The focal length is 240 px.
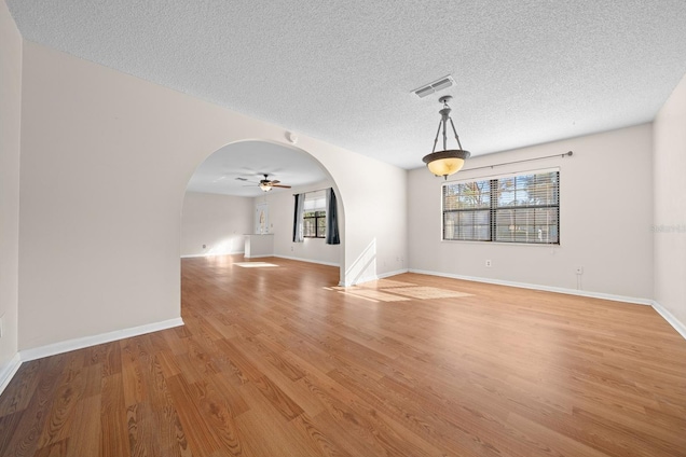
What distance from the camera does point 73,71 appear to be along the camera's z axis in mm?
2061

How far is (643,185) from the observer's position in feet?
10.9

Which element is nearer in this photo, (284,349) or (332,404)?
(332,404)

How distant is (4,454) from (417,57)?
11.0 ft

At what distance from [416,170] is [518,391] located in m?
4.85

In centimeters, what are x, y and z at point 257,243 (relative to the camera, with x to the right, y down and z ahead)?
(-312, 53, 881)

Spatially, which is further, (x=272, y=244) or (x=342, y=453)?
(x=272, y=244)

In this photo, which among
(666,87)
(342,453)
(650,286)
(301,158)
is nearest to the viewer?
(342,453)

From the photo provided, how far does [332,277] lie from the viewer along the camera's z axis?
17.6 feet

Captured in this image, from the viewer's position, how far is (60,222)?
6.53ft

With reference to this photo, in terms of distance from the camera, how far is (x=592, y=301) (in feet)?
11.4

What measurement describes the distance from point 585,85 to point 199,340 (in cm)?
446

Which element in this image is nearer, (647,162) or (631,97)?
(631,97)

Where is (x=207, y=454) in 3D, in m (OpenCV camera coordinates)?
(-0.61, 1.01, 1.09)

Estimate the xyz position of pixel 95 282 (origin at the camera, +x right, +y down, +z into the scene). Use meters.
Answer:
(-2.17, 0.48, 2.13)

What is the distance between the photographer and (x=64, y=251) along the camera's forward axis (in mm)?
2006

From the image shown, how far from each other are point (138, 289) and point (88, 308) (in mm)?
347

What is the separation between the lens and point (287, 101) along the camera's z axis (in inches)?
109

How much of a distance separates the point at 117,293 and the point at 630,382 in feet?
13.3

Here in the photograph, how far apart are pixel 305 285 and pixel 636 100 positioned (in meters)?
5.01

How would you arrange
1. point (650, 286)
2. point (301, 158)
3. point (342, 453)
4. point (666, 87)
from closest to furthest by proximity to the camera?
point (342, 453), point (666, 87), point (650, 286), point (301, 158)

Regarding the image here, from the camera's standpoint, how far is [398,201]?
565 cm

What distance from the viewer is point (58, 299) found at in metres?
1.98
